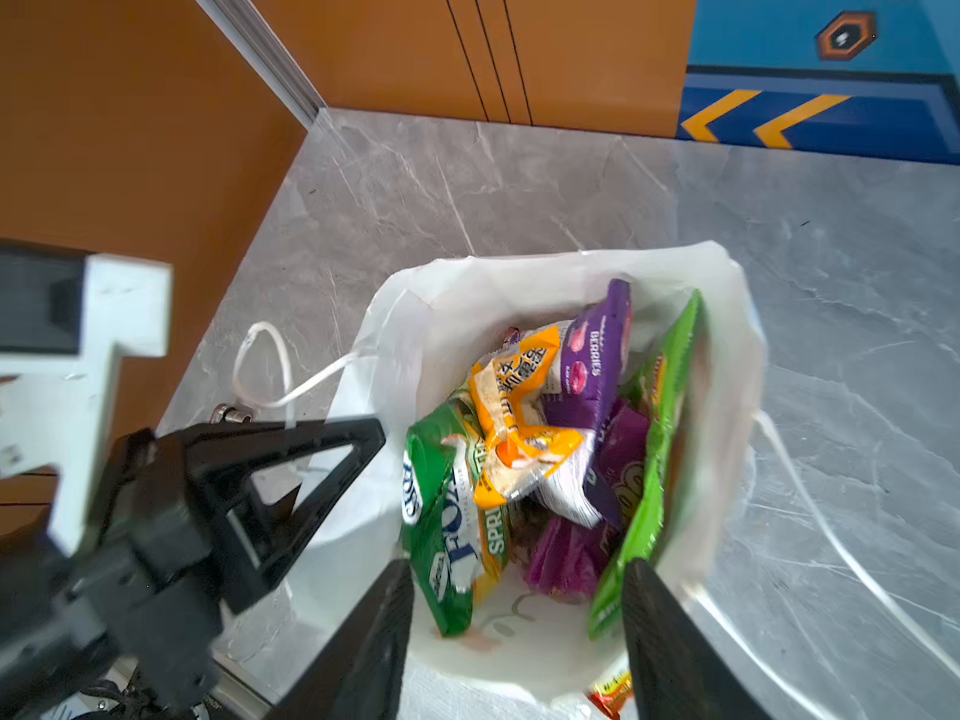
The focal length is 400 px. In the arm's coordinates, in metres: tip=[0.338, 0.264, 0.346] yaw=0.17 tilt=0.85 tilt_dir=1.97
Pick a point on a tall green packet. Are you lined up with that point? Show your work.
Tall green packet: at (659, 448)
Where the gripper would land, going straight down: (583, 533)
Gap right in the picture ≈ 0.046 m
Gap up in the picture ≈ 0.041 m
Picture right, in the arm's axes = (cos(yaw), sin(yaw)) = (cos(0.17), sin(0.17)) = (0.986, 0.169)
Picture up, in the arm's axes = (-sin(yaw), cos(yaw)) = (-0.169, 0.986)
Move = gap right · picture right + gap up · picture up = 0.046 · (0.986, 0.169) + 0.041 · (-0.169, 0.986) = (0.038, 0.048) m
New position = tip + move = (0.338, 0.264) + (0.038, 0.048) = (0.376, 0.312) m
Distance to move = √(0.038² + 0.048²) = 0.061 m
Lined up (within 0.02 m)? 0.061 ≥ 0.02, so no
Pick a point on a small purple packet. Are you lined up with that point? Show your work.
Small purple packet: at (569, 554)
Where the gripper would land, going straight down: (583, 533)
Gap right in the picture ≈ -0.011 m
Gap up in the picture ≈ -0.012 m
Picture right, in the arm's axes = (cos(yaw), sin(yaw)) = (cos(0.17), sin(0.17)) = (0.986, 0.169)
Picture up, in the arm's axes = (-sin(yaw), cos(yaw)) = (-0.169, 0.986)
Move = gap right · picture right + gap up · picture up = -0.011 · (0.986, 0.169) + (-0.012) · (-0.169, 0.986) = (-0.009, -0.014) m
New position = tip + move = (0.338, 0.264) + (-0.009, -0.014) = (0.329, 0.250) m
Distance to move = √((-0.009)² + (-0.014)²) = 0.017 m
Lined up (within 0.02 m)? 0.017 < 0.02, so yes
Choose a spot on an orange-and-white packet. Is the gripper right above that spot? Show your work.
Orange-and-white packet: at (513, 425)
Where the gripper would land, going straight down: (583, 533)
Gap right in the picture ≈ -0.030 m
Gap up in the picture ≈ 0.056 m
Picture right, in the arm's axes = (cos(yaw), sin(yaw)) = (cos(0.17), sin(0.17)) = (0.986, 0.169)
Picture up, in the arm's axes = (-sin(yaw), cos(yaw)) = (-0.169, 0.986)
Move = gap right · picture right + gap up · picture up = -0.030 · (0.986, 0.169) + 0.056 · (-0.169, 0.986) = (-0.039, 0.050) m
New position = tip + move = (0.338, 0.264) + (-0.039, 0.050) = (0.299, 0.314) m
Distance to move = √((-0.039)² + 0.050²) = 0.063 m
Lined up (within 0.02 m)? 0.063 ≥ 0.02, so no
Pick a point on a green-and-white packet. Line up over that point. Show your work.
Green-and-white packet: at (446, 497)
Where the gripper would land, going straight down: (583, 533)
Gap right in the picture ≈ -0.072 m
Gap up in the picture ≈ 0.020 m
Picture right, in the arm's axes = (cos(yaw), sin(yaw)) = (cos(0.17), sin(0.17)) = (0.986, 0.169)
Picture up, in the arm's axes = (-sin(yaw), cos(yaw)) = (-0.169, 0.986)
Move = gap right · picture right + gap up · picture up = -0.072 · (0.986, 0.169) + 0.020 · (-0.169, 0.986) = (-0.074, 0.008) m
New position = tip + move = (0.338, 0.264) + (-0.074, 0.008) = (0.264, 0.272) m
Distance to move = √((-0.074)² + 0.008²) = 0.074 m
Lined up before the move (within 0.02 m)? 0.074 ≥ 0.02, so no
